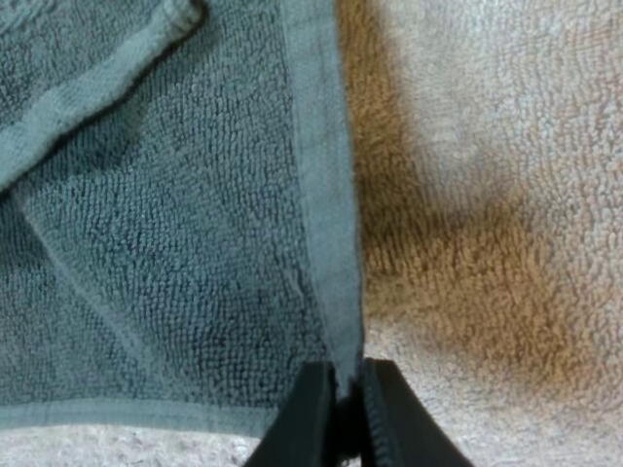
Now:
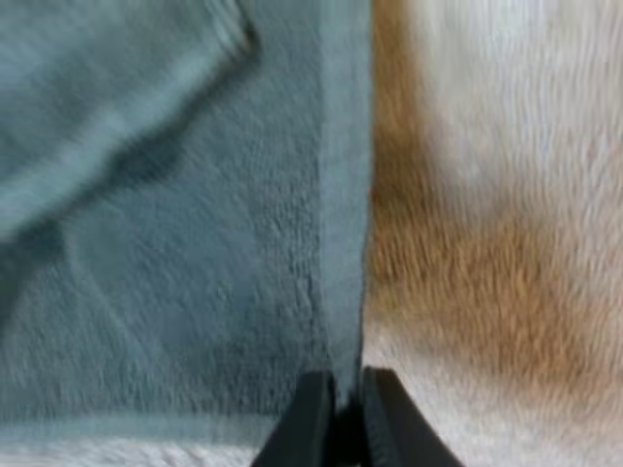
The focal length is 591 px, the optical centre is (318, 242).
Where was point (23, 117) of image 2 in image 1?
out of view
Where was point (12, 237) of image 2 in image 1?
out of view
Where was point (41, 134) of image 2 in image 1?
out of view
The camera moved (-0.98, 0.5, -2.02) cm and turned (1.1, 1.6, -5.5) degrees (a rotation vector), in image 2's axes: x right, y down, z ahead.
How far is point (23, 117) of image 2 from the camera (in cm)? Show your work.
Same point in image 1: out of view, so can't triangulate
Depth ≈ 19.2 cm
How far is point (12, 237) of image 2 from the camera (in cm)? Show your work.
Same point in image 1: out of view, so can't triangulate
Depth ≈ 20.2 cm
